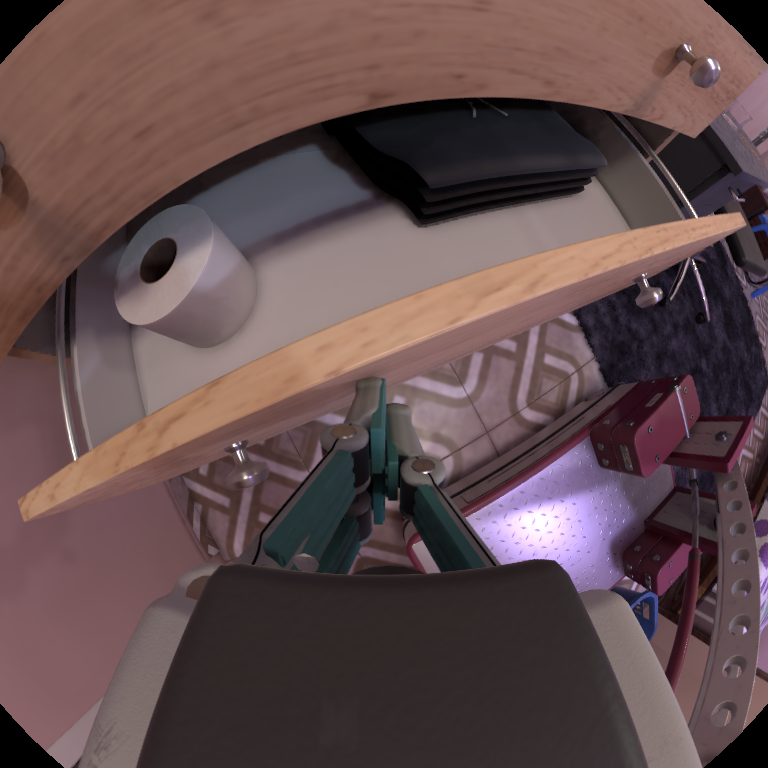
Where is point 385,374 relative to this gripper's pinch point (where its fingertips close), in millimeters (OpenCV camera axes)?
(1, -28, 28)

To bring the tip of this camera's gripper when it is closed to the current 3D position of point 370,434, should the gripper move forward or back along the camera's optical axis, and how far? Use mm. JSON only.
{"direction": "back", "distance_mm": 37}

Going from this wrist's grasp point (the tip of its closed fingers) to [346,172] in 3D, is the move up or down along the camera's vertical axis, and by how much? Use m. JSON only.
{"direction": "up", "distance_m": 0.274}

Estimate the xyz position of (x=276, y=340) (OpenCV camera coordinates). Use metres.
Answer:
(-0.103, -0.042, 0.275)

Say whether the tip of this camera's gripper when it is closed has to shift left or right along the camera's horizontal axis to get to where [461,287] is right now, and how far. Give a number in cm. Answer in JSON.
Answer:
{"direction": "right", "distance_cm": 2.8}

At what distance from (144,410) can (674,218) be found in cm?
69.2

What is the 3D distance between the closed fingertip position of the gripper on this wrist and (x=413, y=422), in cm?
70.9

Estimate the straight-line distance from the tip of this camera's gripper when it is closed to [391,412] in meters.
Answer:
0.011

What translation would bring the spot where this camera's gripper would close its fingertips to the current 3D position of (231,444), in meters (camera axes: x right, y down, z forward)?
(-0.104, 0.018, 0.054)

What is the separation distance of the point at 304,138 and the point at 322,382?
0.393 metres

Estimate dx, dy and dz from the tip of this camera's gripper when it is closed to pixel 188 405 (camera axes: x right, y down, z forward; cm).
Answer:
(-7.6, -1.5, -3.1)

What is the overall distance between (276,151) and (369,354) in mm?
382

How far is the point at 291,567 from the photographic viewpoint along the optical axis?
0.170 ft

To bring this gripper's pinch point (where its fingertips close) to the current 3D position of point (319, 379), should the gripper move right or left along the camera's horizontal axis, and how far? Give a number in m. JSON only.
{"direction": "left", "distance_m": 0.022}

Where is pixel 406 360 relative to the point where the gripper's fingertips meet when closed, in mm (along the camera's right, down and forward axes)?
(10, -34, 6)

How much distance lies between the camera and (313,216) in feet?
0.944

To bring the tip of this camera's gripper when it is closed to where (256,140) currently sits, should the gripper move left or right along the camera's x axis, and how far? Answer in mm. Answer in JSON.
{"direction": "left", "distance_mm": 62}

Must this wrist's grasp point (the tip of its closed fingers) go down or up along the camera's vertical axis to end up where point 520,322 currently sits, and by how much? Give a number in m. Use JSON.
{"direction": "up", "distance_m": 0.064}

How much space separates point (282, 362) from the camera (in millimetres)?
101

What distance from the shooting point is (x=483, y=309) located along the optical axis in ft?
0.342
